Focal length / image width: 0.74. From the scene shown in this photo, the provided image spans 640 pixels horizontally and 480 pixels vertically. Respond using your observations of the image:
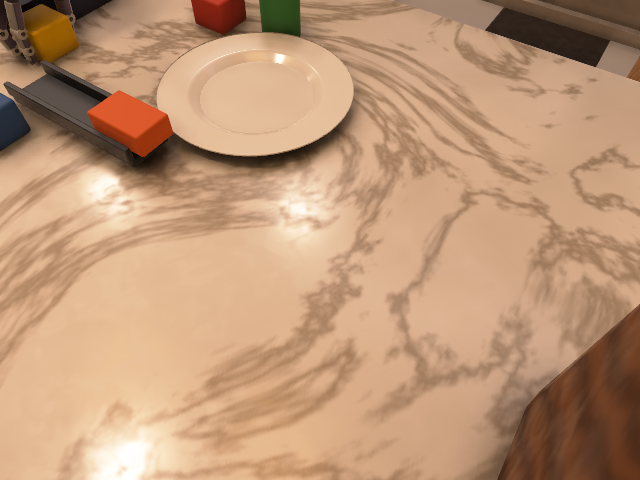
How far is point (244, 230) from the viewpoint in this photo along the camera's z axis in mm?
521

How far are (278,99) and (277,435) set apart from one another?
1.408 ft

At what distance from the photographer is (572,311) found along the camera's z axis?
468 millimetres

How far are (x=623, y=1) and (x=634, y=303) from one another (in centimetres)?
220.8

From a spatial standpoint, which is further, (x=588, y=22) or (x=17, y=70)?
(x=588, y=22)

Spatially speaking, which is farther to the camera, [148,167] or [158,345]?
[148,167]

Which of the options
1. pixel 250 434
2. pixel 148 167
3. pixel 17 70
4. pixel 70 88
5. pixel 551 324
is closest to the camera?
pixel 250 434

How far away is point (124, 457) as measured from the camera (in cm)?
38.6

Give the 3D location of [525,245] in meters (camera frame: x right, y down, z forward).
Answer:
(0.220, 0.006, 0.514)

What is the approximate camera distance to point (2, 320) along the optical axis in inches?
17.93

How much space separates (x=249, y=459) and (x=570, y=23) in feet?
8.244

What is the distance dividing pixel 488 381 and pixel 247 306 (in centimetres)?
23.2

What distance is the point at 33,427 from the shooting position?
0.399 metres

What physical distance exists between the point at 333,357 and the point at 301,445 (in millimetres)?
80

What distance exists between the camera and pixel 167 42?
72.9cm

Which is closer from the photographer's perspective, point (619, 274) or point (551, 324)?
point (551, 324)

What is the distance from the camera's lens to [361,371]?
430mm

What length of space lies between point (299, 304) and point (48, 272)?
0.845 feet

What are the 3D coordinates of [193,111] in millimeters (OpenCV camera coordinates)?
(-162, -164, 614)

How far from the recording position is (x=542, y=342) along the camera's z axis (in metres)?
0.449

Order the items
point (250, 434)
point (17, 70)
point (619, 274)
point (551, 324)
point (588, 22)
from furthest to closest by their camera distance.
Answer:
point (588, 22)
point (17, 70)
point (619, 274)
point (551, 324)
point (250, 434)

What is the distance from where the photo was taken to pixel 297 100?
64.4 cm

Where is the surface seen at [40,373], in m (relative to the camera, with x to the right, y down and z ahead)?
(-0.248, 0.118, 0.426)
